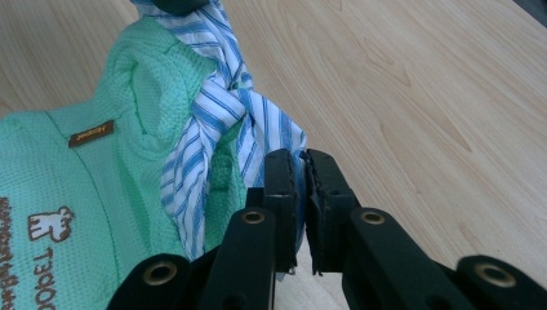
> What depth does the camera see the twisted strap at [216, 110] at in inches? Number only.
3.7
> Measure how far the cap at [78, 194] and the twisted strap at [216, 110] are from each other. Answer in inches. Number only.
5.3
> I want to know how far the cap at [78, 194] is from the camera. Answer in inches. Number only.
6.8
> how much further is the spot at pixel [72, 49] than the spot at pixel [111, 217] from the cam
Answer in inches. Number only.
2.0
> In terms of depth, which comes first from the camera: the spot at pixel [325, 79] or the spot at pixel [114, 279]?
spot at pixel [114, 279]
> What's nearer the camera in this picture, the spot at pixel [186, 185] or the spot at pixel [58, 137]?
spot at pixel [186, 185]
> For this image, determine the depth of the spot at pixel [328, 71]. Answer in inches. Number only.
9.2
> how far is it the spot at pixel [186, 185] to the spot at pixel [111, 217]
Answer in inches. Number only.
4.2
